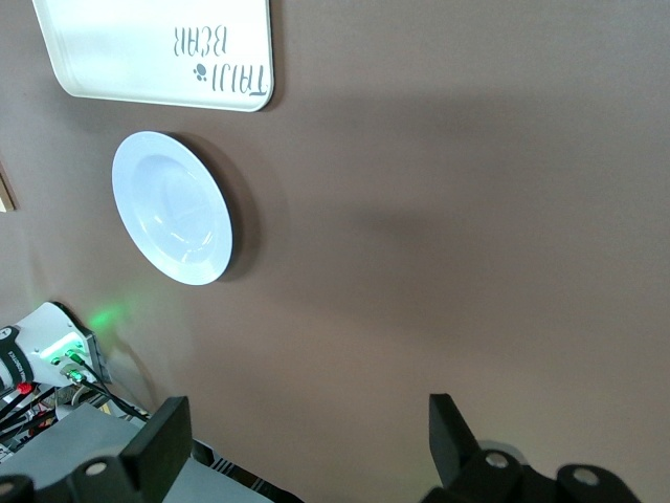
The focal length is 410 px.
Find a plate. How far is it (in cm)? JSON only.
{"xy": [173, 210], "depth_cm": 58.1}
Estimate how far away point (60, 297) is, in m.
0.91
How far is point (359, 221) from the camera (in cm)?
45.1
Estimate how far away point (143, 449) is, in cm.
11.3
